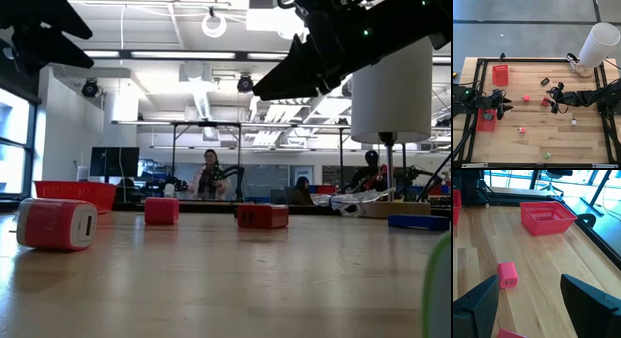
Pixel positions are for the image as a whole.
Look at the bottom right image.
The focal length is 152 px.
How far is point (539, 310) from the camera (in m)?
0.279
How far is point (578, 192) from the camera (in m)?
3.407
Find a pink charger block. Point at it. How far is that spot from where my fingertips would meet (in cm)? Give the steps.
Where the fingertips would meet: pixel (533, 279), depth: about 10.9 cm
Pink charger block: pixel (507, 274), depth: about 28.5 cm
Ahead = object depth - fingertip depth = 28.5 - 10.9 = 17.6 cm
Right of the fingertips: about -3.1 cm
Down from the fingertips: about 2.1 cm
Total distance = sqrt(ahead^2 + right^2 + down^2) = sqrt(17.6^2 + (-3.1)^2 + 2.1^2) = 18.0 cm
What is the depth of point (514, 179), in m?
3.031
